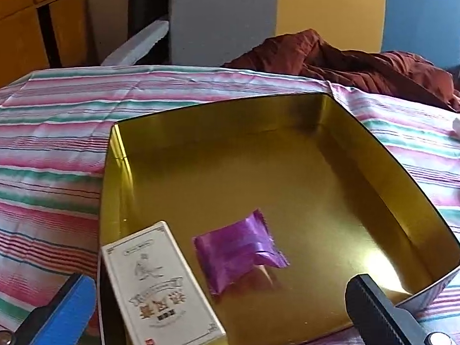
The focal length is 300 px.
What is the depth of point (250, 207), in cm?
29.4
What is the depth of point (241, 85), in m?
0.49
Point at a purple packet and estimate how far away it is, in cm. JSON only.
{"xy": [228, 251], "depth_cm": 21.9}
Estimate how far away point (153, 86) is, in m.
0.50
